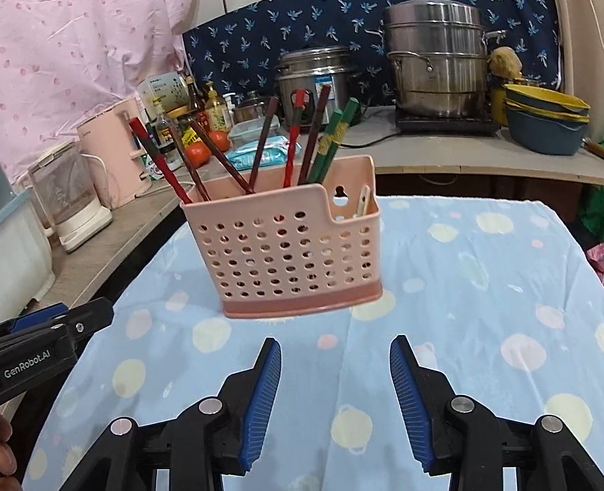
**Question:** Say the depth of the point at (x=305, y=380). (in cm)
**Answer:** Its depth is about 26.3 cm.

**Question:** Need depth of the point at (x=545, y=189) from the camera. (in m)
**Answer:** 0.578 m from the camera.

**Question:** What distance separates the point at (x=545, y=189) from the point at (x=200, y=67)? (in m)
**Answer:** That's roughly 1.326 m.

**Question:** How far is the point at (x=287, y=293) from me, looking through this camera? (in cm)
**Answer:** Maybe 32.4 cm.

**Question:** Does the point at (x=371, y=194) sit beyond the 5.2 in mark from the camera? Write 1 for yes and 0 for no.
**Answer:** 1

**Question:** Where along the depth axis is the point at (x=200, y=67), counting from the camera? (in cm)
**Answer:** Roughly 113.2 cm from the viewpoint.

